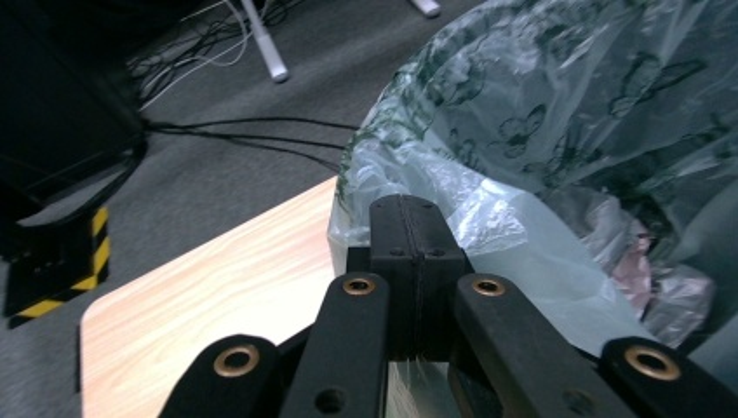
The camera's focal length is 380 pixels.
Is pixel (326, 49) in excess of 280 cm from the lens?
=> No
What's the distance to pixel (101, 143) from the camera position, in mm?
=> 1413 mm
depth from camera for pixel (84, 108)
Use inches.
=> 51.0 in
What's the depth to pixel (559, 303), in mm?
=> 93 mm
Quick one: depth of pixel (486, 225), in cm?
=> 10.1 cm
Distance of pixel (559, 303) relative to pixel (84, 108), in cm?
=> 162.6 cm
